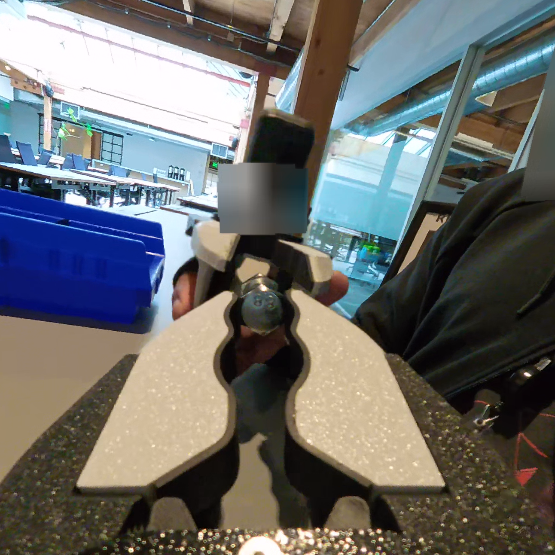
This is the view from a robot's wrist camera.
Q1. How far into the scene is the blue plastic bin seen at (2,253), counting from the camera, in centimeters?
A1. 34.8 cm

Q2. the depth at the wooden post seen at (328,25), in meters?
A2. 1.669 m

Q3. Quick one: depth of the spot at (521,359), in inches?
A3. 9.3 in

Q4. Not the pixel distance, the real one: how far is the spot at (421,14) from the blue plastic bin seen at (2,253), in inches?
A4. 179.0 in

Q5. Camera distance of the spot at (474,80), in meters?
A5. 3.036 m

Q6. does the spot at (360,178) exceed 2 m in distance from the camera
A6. yes

